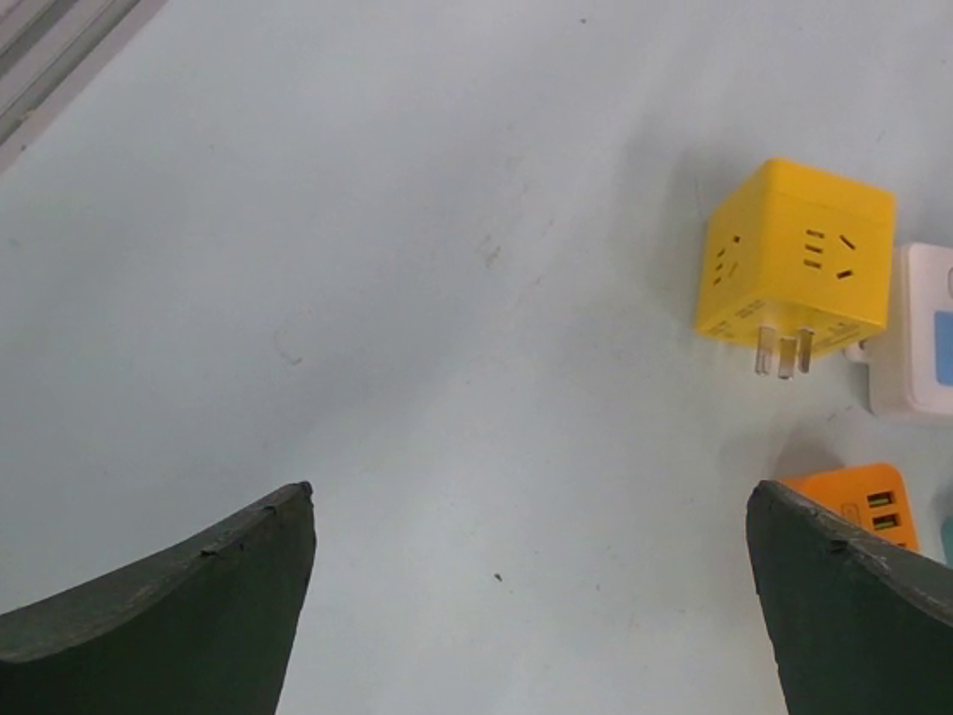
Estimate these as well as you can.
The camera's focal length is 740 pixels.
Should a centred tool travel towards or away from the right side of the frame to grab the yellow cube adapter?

towards

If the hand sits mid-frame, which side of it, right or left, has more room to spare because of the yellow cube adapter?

left

